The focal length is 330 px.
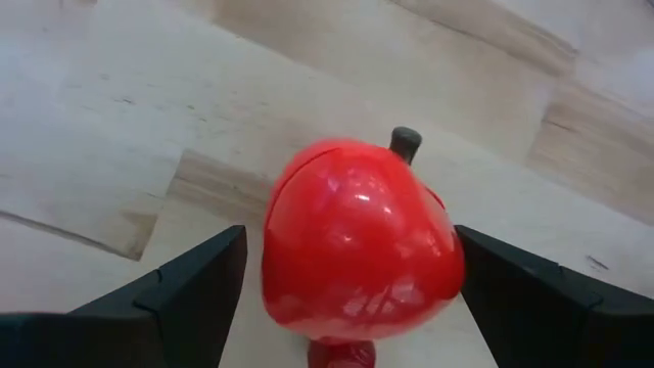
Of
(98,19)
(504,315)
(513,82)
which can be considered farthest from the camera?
(513,82)

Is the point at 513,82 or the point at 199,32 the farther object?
the point at 513,82

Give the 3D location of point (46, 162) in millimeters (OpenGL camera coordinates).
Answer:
(-94, 7, -111)

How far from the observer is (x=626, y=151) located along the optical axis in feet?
0.488

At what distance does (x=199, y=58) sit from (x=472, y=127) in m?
0.109

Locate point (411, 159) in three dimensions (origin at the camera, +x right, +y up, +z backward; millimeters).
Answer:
(33, 9, -129)

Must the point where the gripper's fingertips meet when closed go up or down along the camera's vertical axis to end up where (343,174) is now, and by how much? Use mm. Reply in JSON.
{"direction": "up", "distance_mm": 21}

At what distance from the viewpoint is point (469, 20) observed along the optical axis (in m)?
0.134

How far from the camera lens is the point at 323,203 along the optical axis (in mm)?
85

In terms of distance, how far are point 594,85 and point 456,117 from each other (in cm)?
6.8

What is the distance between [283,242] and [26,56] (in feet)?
0.350

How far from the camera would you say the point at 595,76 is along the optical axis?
144mm

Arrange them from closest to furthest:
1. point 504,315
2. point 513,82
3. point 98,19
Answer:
1. point 504,315
2. point 98,19
3. point 513,82

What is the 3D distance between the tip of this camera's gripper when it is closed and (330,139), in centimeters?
4.0

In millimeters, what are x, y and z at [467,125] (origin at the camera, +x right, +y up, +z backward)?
(58, 23, -136)

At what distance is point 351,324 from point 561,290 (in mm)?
48

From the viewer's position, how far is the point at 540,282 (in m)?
0.069

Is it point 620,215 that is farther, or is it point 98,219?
point 620,215

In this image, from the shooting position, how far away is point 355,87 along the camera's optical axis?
0.417 feet

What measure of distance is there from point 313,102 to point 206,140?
0.041 meters

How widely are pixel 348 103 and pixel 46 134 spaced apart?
10.5 centimetres

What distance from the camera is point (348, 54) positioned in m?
0.126

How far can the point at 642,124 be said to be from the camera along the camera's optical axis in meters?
0.149

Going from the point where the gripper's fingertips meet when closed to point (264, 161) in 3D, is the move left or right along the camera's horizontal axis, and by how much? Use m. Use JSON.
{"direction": "left", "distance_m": 0.033}

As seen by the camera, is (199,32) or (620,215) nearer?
(199,32)

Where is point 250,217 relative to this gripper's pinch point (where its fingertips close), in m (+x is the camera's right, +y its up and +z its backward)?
(-0.038, 0.006, -0.014)

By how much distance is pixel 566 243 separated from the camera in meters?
0.146
